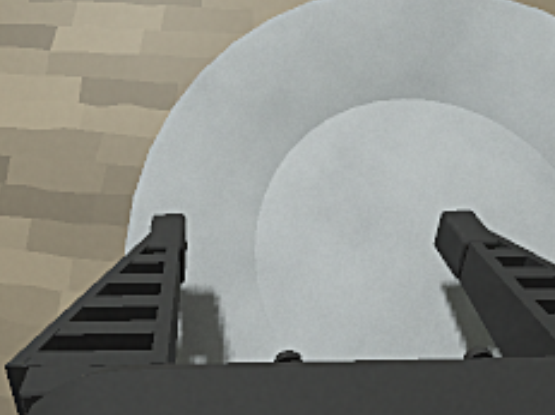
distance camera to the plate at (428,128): 177 mm.
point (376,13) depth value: 173 mm.
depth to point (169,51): 183 mm.
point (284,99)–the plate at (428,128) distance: 53 mm.
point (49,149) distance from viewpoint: 175 mm.
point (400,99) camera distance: 178 mm.
